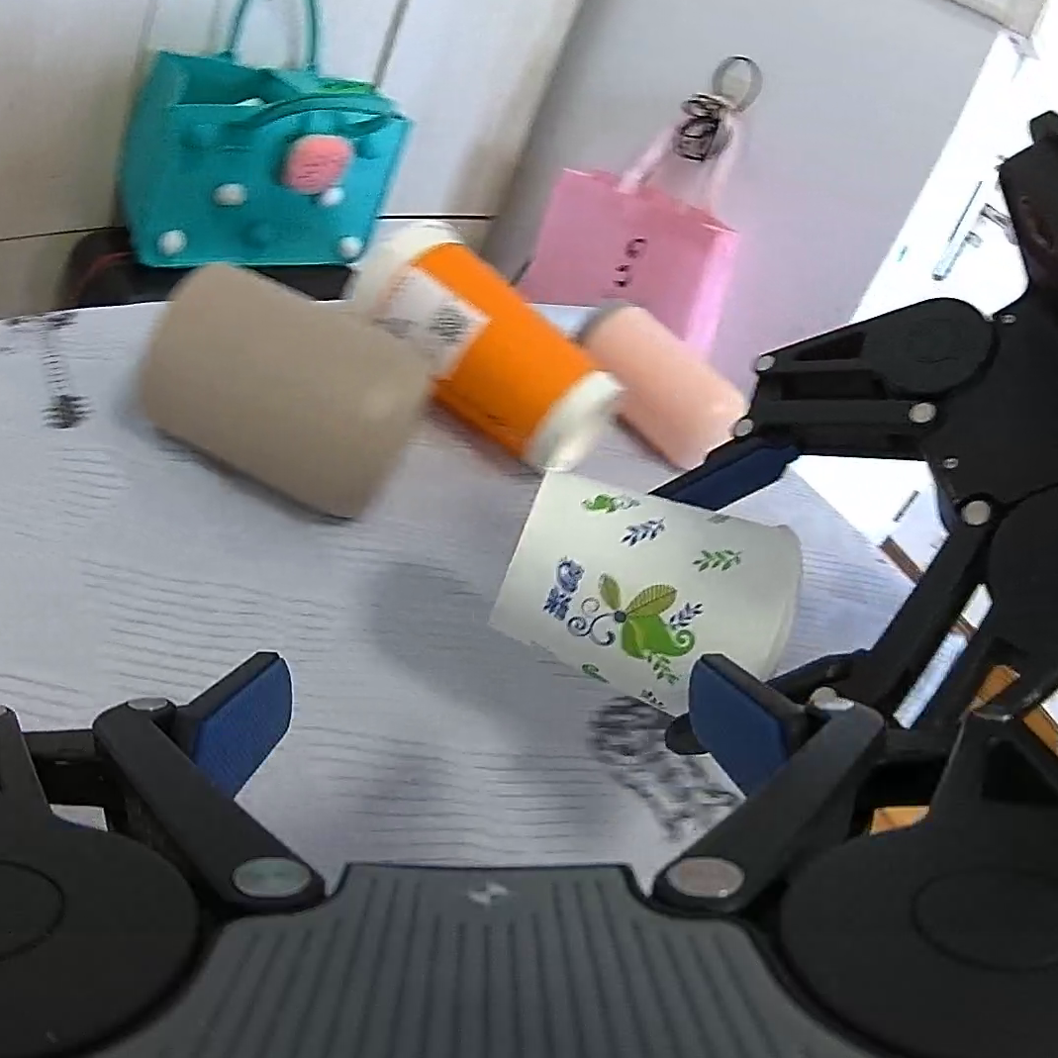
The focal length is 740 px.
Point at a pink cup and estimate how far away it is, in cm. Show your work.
Location: (680, 405)
Edge pixels: (623, 419), (688, 345)
Span in the image = √((688 − 623)² + (419 − 345)²) = 98 px
Physical span ≈ 6.0 cm
Depth = focal length × physical span ÷ span in the image = 740 × 6.0 ÷ 98 = 45.3 cm
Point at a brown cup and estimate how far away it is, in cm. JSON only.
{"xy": [273, 382], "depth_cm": 26.1}
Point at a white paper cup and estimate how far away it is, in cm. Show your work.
Location: (620, 583)
Edge pixels: (623, 693), (671, 502)
Span in the image = √((671 − 623)² + (693 − 502)²) = 197 px
Physical span ≈ 5.3 cm
Depth = focal length × physical span ÷ span in the image = 740 × 5.3 ÷ 197 = 19.9 cm
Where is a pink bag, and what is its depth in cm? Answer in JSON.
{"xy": [614, 240], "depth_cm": 102.2}
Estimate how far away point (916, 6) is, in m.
0.662
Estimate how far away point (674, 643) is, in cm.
18.3
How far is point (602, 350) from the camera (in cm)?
44.6
